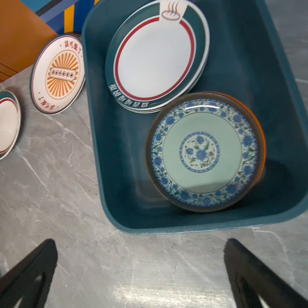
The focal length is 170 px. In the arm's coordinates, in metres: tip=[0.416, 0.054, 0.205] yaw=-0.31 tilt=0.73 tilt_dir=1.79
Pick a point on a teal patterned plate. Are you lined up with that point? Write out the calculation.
Teal patterned plate: at (203, 154)
Where the gripper would land if it went straight down: (185, 204)
Error right in the image ≈ 0.026 m
Error up in the image ≈ 0.064 m
Image right, in the arm's axes = (cos(yaw), sin(yaw)) = (cos(-0.31), sin(-0.31)) = (0.952, -0.305)
Image up, in the arm's axes = (-sin(yaw), cos(yaw)) = (0.305, 0.952)
Move = error right * image right + error up * image up = 0.026 * (0.952, -0.305) + 0.064 * (0.305, 0.952) = (0.044, 0.053) m
Target = tip + move = (0.416, 0.054) + (0.044, 0.053) = (0.460, 0.107) m
Distance to move = sqrt(0.044^2 + 0.053^2) = 0.069 m
Lined up (within 0.02 m)? 0.069 >= 0.02, so no
